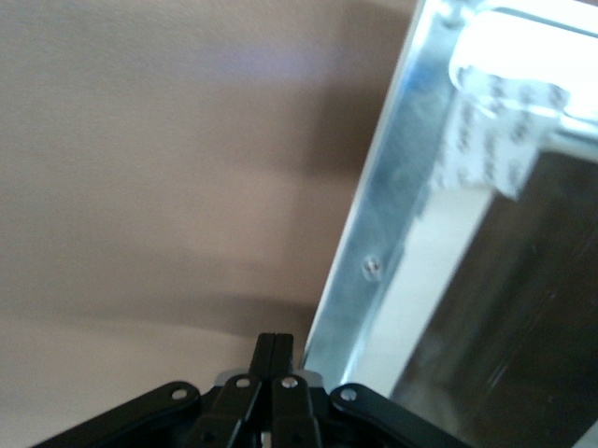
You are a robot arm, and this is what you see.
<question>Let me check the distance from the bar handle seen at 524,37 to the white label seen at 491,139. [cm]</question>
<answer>3.0 centimeters</answer>
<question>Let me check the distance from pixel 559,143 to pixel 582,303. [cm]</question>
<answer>8.6 centimeters</answer>
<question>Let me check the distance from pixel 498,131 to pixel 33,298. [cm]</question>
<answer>20.9 centimeters</answer>
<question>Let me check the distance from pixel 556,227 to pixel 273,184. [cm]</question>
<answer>11.7 centimeters</answer>
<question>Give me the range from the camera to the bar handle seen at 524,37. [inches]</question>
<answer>3.8 inches</answer>
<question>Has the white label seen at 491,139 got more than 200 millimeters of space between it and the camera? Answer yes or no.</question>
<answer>no</answer>
